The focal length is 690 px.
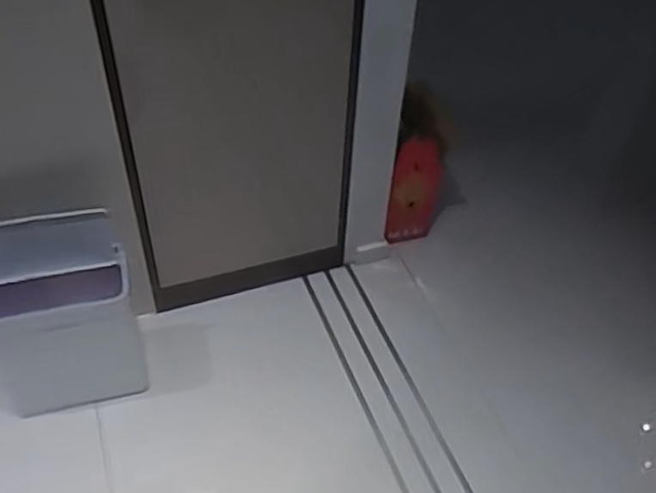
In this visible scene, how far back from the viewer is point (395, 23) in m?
1.266

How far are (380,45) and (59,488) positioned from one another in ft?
3.490

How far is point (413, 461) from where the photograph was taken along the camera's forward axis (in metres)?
1.721

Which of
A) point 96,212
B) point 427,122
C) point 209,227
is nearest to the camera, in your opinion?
point 96,212

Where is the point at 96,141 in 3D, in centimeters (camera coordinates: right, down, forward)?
(-45.4, -20.6, 134.9)

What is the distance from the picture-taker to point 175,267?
1546mm

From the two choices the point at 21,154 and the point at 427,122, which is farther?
the point at 427,122

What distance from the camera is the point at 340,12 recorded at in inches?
49.56

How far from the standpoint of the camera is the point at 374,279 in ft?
5.742

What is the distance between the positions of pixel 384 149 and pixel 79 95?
61.7 centimetres

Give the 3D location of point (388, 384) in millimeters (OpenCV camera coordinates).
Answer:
(150, 342, 1702)

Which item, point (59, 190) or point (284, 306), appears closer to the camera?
point (59, 190)

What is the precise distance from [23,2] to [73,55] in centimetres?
13.9

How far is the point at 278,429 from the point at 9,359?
0.562 m

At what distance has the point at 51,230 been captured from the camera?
121.2 centimetres

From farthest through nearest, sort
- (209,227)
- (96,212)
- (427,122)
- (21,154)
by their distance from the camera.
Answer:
(427,122) → (209,227) → (21,154) → (96,212)

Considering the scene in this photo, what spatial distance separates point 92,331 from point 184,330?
0.894ft

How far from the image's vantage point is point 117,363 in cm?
138.2

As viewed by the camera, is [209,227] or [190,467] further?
[209,227]

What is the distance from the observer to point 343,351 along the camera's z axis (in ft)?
5.621

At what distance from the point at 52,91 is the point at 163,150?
23.9 centimetres

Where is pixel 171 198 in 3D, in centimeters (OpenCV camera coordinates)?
(-33.3, -10.3, 146.8)

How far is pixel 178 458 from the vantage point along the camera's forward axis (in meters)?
1.393
